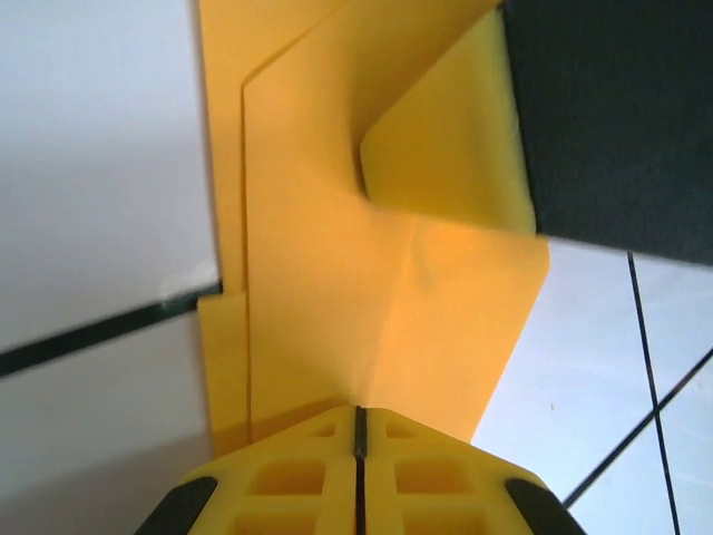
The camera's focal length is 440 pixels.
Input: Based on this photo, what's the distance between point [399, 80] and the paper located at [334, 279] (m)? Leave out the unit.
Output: 0.050
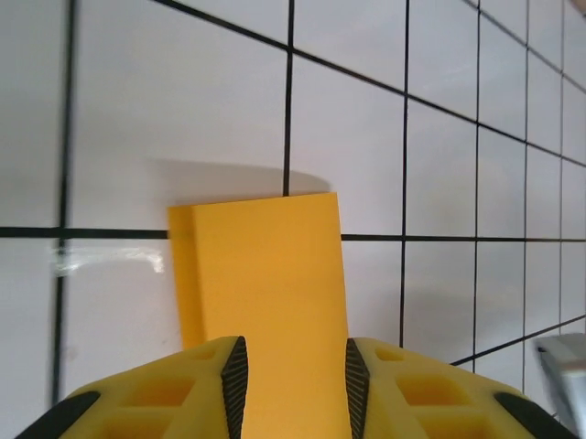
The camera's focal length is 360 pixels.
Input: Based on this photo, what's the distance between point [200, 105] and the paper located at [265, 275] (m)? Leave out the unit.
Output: 0.087
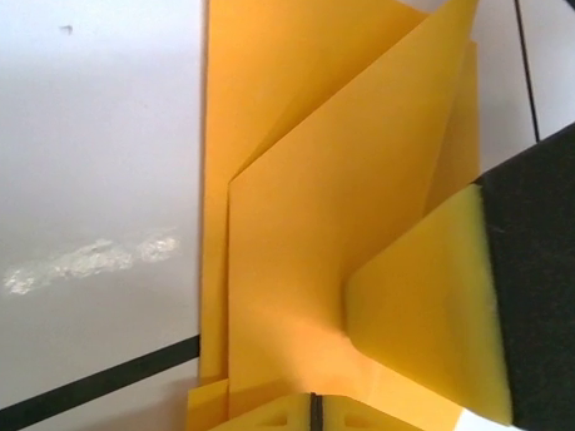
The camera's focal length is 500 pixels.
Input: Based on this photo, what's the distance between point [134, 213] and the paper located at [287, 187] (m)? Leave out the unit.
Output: 0.033
